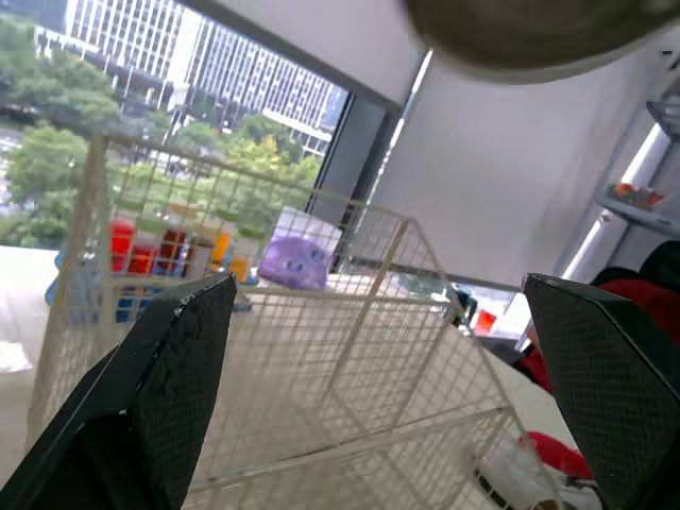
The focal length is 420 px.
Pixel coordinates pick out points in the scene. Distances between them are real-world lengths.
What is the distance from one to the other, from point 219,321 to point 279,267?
1.774 feet

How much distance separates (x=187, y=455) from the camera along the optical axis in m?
0.07

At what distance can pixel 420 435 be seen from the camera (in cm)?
24.2

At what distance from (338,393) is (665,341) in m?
0.40

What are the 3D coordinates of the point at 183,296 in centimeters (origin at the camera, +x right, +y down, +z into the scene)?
(-3.0, 0.8, 7.6)

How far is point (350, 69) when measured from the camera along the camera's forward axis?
39.25 inches

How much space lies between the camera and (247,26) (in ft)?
2.77

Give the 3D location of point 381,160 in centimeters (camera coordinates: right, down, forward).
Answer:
(9.8, -24.4, 112.9)

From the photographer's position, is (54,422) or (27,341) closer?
(54,422)

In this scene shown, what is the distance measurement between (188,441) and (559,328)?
0.08 m

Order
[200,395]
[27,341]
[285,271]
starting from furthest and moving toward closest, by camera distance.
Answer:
[285,271], [27,341], [200,395]

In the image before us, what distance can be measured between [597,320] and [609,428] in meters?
0.02

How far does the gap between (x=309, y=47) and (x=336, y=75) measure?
0.302 feet

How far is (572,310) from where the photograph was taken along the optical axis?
82mm

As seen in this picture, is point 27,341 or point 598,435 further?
point 27,341

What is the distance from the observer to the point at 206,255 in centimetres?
42.3

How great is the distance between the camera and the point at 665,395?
0.197 ft

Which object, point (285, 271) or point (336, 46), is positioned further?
point (336, 46)

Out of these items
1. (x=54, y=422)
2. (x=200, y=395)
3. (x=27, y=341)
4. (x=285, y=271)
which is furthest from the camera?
(x=285, y=271)

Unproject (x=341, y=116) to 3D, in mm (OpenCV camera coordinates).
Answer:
(-11, -359, 1111)

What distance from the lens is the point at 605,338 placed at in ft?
0.23

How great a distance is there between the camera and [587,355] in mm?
76
